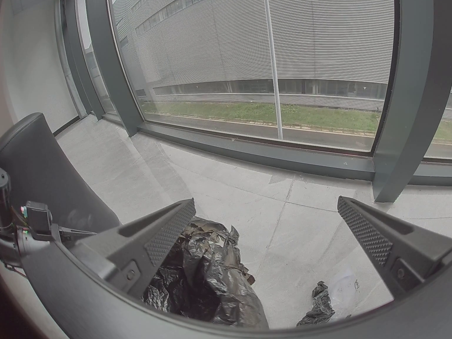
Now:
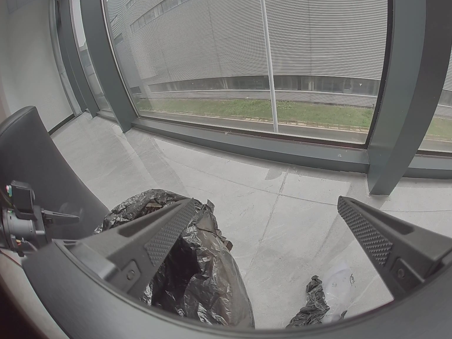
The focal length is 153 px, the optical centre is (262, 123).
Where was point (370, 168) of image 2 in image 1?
[376, 176]
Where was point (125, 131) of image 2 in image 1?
[131, 135]
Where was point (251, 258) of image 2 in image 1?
[257, 264]
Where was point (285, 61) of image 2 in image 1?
[289, 65]
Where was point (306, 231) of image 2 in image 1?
[312, 237]
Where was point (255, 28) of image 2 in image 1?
[259, 32]
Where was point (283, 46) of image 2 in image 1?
[287, 50]
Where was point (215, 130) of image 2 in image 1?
[220, 135]
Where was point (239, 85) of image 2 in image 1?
[243, 89]
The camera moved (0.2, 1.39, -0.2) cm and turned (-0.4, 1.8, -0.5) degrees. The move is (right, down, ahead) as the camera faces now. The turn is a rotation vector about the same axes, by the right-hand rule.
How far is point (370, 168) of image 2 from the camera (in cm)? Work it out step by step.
In image 1: (376, 176)
Lens distortion: too large to triangulate
Depth ≈ 38.0 cm
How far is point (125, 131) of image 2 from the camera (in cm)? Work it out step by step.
In image 1: (131, 135)
Lens distortion: too large to triangulate
Depth ≈ 86.2 cm
